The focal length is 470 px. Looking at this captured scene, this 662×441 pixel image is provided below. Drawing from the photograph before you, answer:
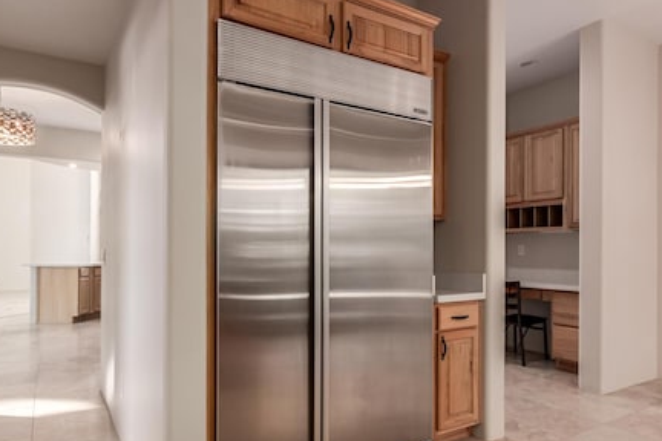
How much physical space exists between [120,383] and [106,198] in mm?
1538

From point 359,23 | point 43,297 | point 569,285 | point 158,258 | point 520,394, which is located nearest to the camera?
point 158,258

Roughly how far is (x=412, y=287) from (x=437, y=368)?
54 centimetres

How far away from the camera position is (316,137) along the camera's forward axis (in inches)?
89.2

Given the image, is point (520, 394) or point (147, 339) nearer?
point (147, 339)

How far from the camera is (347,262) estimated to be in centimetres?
235

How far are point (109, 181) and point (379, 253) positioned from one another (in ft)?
7.77

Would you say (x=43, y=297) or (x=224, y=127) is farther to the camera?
(x=43, y=297)

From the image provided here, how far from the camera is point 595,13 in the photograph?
3.76 m

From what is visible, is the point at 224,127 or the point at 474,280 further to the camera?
the point at 474,280

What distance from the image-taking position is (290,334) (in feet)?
7.11

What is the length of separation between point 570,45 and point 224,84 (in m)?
3.64

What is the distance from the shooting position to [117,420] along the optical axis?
3.07 meters

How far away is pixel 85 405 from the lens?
11.9 feet

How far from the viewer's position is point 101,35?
3.45m

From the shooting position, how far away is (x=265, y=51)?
85.2 inches

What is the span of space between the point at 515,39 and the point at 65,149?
6194 mm

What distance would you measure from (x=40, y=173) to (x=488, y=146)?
8.58 meters

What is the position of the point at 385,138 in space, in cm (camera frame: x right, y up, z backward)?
(29, 44, -253)

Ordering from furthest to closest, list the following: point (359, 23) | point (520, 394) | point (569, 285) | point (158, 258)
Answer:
1. point (569, 285)
2. point (520, 394)
3. point (359, 23)
4. point (158, 258)

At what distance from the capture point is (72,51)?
3723 millimetres

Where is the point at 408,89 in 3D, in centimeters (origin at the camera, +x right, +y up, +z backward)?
(44, 73, -265)

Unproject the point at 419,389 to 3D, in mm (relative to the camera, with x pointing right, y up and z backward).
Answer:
(499, -958, -2569)
